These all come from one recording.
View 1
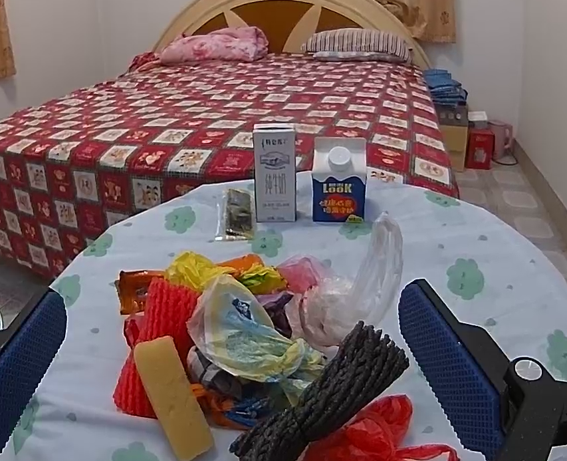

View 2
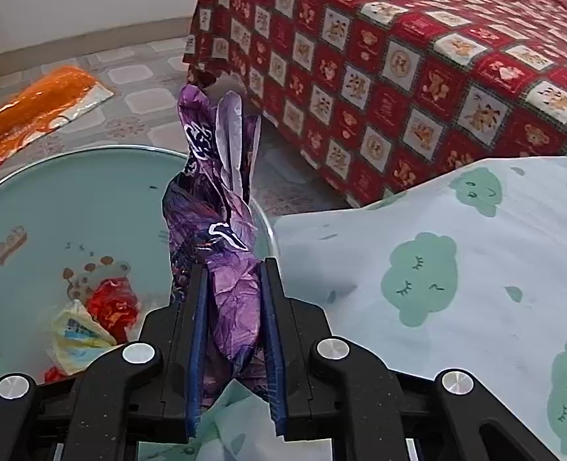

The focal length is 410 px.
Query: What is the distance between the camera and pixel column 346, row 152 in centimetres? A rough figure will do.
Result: Looks like 93 centimeters.
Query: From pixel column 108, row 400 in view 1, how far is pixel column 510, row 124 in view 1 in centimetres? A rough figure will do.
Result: They're about 282 centimeters apart.
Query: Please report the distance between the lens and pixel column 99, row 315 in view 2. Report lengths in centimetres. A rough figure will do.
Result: Maybe 36 centimeters.
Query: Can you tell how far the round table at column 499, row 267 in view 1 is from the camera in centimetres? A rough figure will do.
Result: Approximately 44 centimeters.
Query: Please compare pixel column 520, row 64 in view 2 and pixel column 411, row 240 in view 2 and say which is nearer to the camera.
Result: Pixel column 411, row 240 in view 2 is nearer the lens.
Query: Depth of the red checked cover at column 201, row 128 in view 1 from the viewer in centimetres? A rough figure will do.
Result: The red checked cover at column 201, row 128 in view 1 sits about 95 centimeters away.
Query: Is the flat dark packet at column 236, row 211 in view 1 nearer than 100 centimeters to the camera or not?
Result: Yep
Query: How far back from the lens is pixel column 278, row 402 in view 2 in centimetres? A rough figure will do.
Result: 7 centimeters or so.
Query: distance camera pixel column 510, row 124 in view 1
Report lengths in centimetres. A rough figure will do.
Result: Its depth is about 240 centimeters.
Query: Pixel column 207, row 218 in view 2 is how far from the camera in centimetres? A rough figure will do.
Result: I'd say 14 centimeters.
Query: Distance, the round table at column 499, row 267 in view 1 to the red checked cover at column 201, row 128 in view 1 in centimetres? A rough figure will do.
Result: They're about 75 centimeters apart.
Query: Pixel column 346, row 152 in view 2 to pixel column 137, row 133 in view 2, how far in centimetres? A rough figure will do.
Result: They're about 79 centimeters apart.
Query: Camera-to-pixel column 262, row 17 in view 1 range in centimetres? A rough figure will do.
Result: 248 centimeters.
